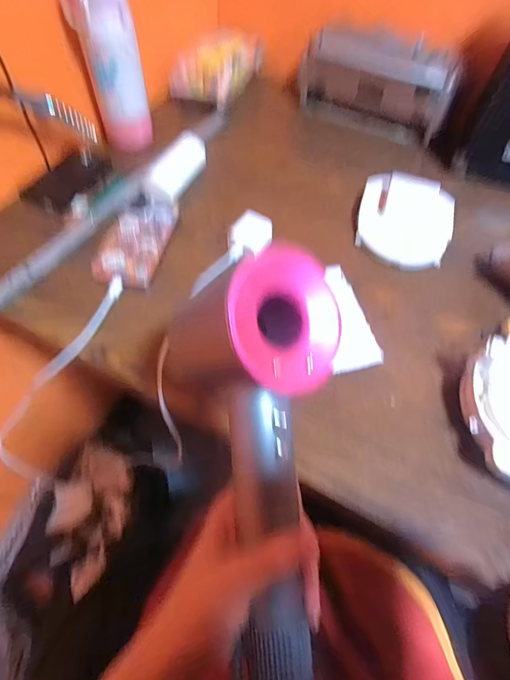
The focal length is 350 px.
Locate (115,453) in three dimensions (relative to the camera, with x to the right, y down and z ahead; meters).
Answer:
(-0.290, 0.236, 0.729)

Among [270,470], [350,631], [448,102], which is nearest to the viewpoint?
[270,470]

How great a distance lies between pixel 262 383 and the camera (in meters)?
0.176

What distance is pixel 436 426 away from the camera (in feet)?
1.138

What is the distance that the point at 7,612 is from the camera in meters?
0.665

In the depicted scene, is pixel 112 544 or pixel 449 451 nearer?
pixel 449 451

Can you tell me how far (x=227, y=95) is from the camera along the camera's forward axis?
597 millimetres

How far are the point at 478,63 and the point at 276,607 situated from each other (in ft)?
2.377

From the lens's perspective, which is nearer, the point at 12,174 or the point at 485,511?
the point at 485,511

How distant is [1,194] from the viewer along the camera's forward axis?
469 millimetres

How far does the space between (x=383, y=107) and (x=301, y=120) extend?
15.1 centimetres

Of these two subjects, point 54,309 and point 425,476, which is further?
point 54,309

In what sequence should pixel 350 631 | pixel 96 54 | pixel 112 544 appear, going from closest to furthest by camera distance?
pixel 350 631
pixel 96 54
pixel 112 544

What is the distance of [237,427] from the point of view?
21.1cm

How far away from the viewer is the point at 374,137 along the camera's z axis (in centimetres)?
62.7

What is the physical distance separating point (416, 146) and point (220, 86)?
0.346m

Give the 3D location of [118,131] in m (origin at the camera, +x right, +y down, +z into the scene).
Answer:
(-0.204, -0.310, 0.522)

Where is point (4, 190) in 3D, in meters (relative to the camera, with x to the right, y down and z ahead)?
(-0.338, -0.201, 0.471)

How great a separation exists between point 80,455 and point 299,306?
715mm

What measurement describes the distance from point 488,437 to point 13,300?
1.635 ft

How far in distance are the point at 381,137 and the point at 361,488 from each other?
0.597m

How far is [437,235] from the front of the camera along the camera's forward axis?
47.1cm

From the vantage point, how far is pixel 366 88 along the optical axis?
582 mm
